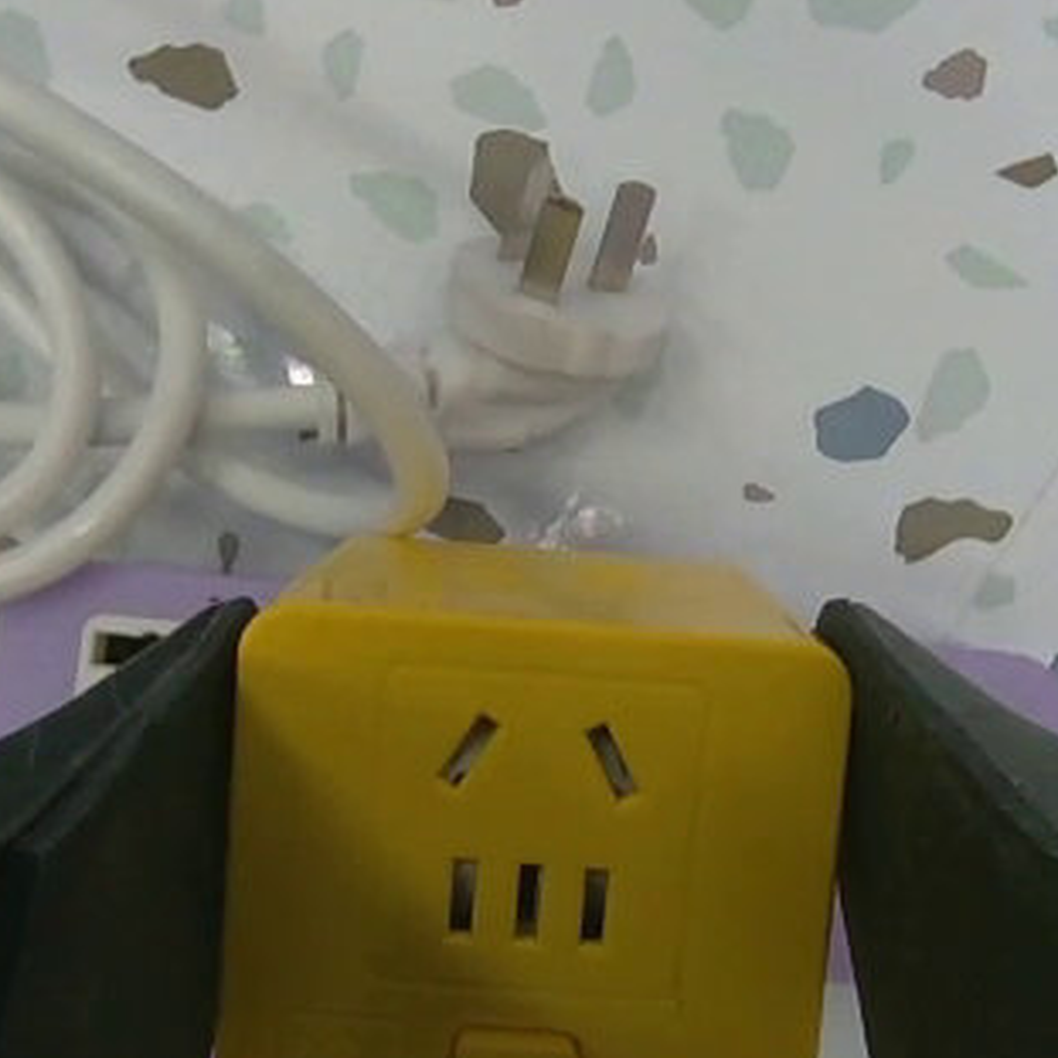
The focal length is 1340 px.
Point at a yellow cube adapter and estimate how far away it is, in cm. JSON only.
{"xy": [535, 787], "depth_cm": 11.7}
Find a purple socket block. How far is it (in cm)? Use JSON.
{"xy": [35, 634], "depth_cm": 19.5}
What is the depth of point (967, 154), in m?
0.23
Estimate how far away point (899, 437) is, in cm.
22.4
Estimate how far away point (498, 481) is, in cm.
22.5
